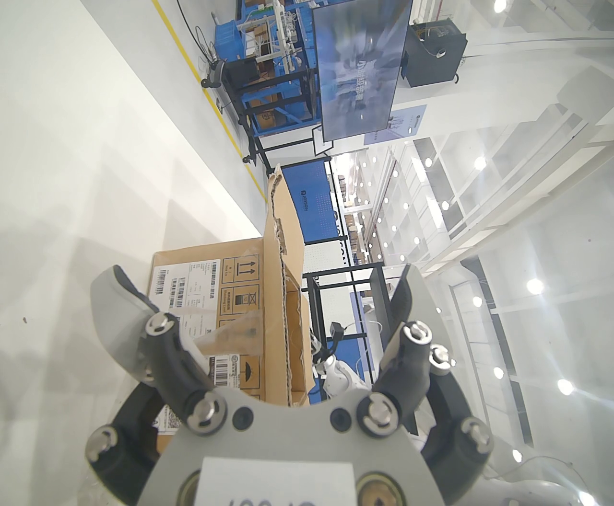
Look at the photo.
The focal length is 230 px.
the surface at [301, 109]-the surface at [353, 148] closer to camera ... the surface at [301, 109]
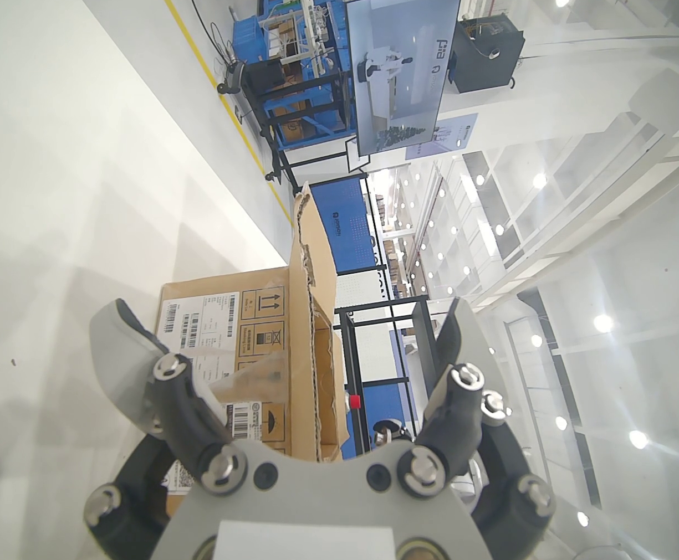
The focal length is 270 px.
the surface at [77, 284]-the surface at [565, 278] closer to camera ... the surface at [77, 284]
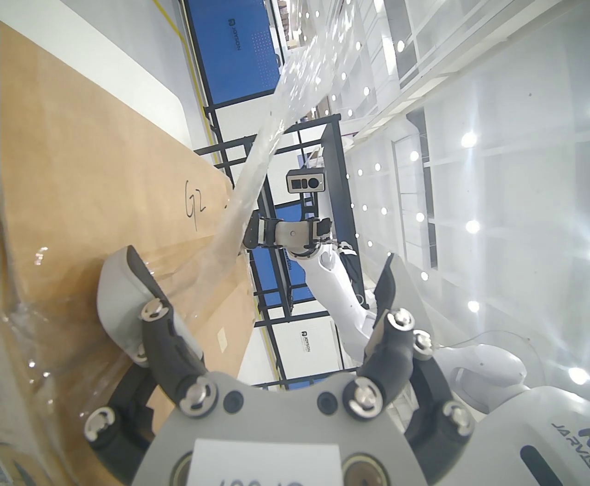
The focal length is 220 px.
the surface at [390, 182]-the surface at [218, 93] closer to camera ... the surface at [218, 93]
